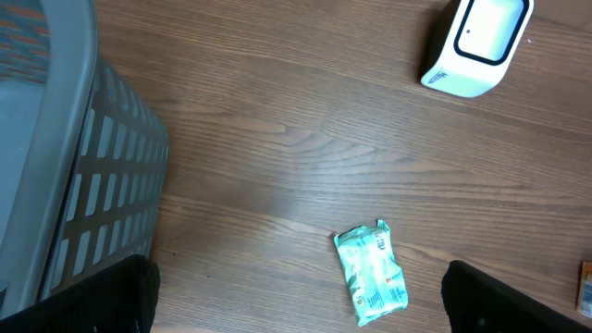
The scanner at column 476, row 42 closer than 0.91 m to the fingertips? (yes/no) Yes
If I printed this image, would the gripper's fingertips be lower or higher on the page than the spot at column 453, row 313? Higher
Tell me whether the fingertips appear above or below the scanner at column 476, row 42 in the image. Below
